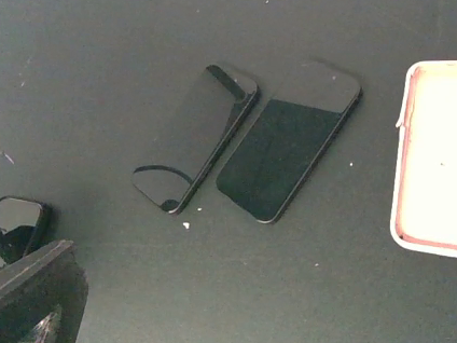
In the left-right direction, the phone case at (452, 196) is displaced from the claw by 12.9 cm to the right.
The phone case at (452, 196) lies at roughly 30.3 cm from the camera.
From the end effector fingertips to the black phone at (272, 162) it is 26.8 cm.
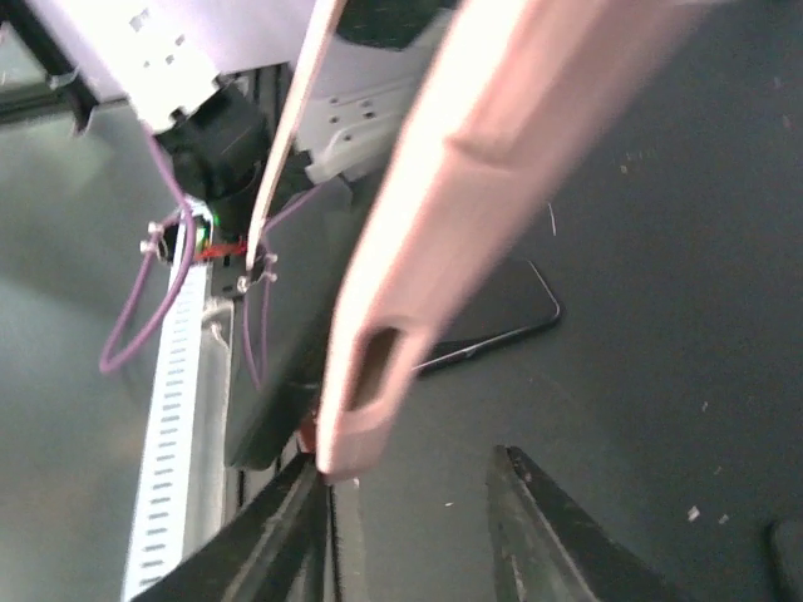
In the left-right direction, the black phone at (515, 306) is displaced from the claw by 9.2 cm to the right.
The black phone at (515, 306) lies at roughly 41.6 cm from the camera.
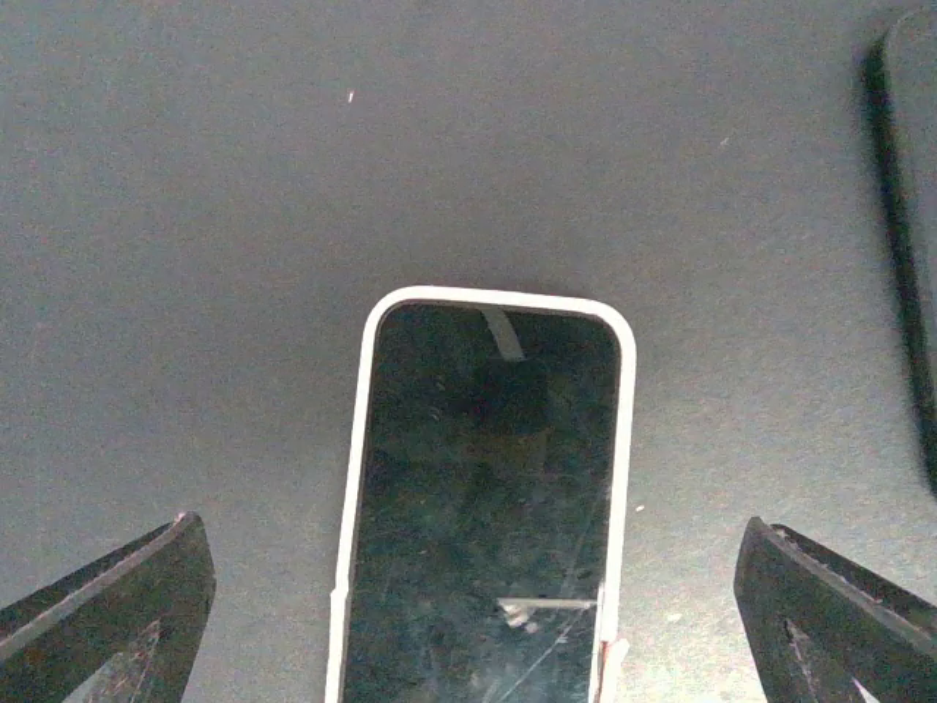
The phone at (479, 570) lies at roughly 16.2 cm from the camera.
